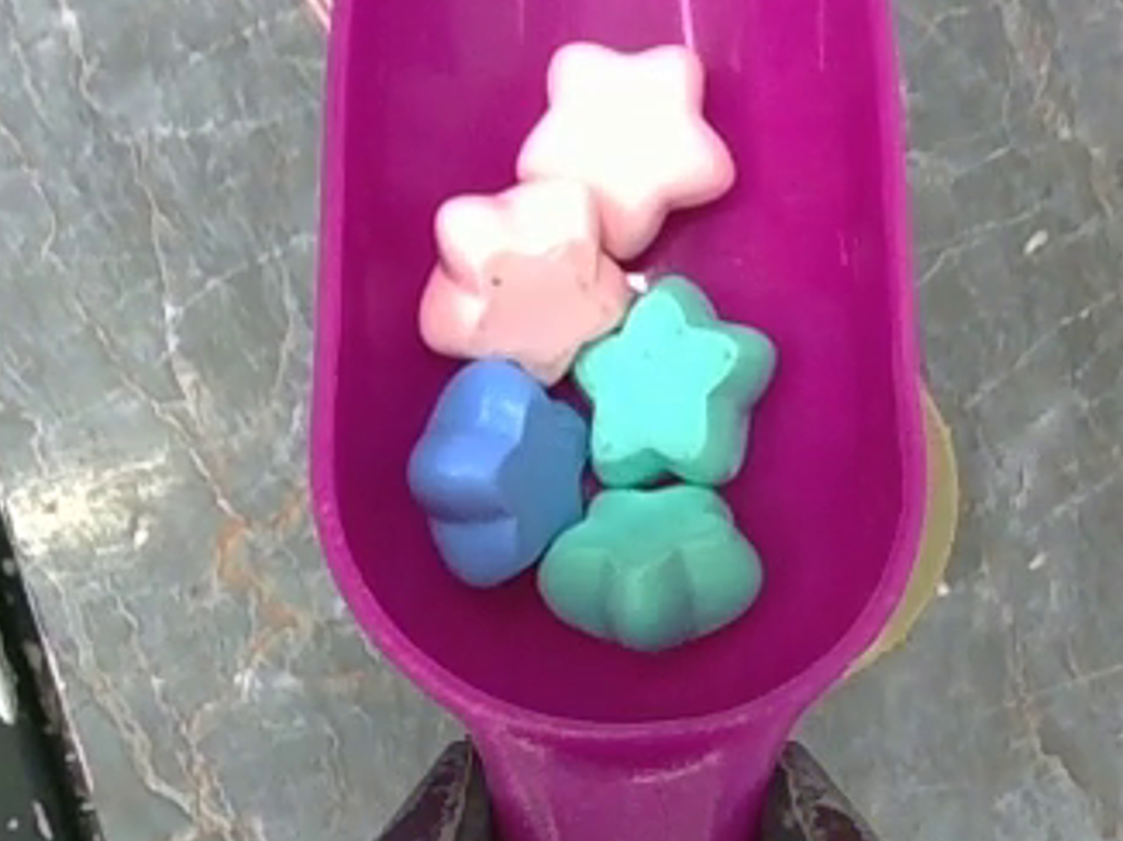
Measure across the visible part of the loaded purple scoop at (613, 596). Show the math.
Physical size ≈ 4.9 cm
Edge pixels: (342, 596), (897, 596)
Size in pixels = 897 - 342 = 555 px
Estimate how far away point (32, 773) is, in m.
0.31
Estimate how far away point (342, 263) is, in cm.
14.3
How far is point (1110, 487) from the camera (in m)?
0.35
